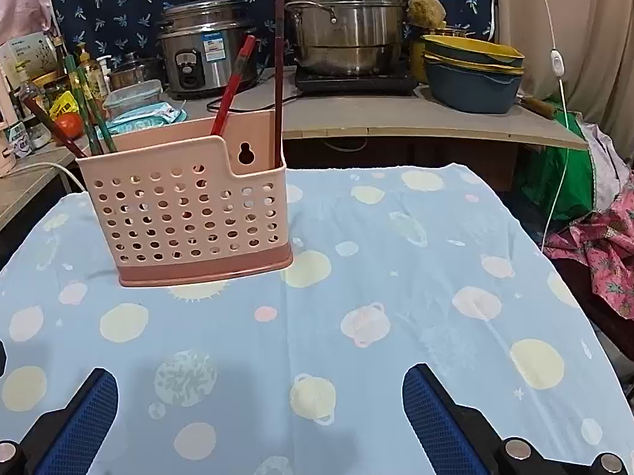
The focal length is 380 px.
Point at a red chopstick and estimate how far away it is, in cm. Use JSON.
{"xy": [250, 40], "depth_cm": 29.5}
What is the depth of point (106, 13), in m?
0.98
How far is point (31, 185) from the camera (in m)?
0.55
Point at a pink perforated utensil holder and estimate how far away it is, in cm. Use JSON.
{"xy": [189, 205], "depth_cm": 32.8}
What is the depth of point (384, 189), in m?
0.47
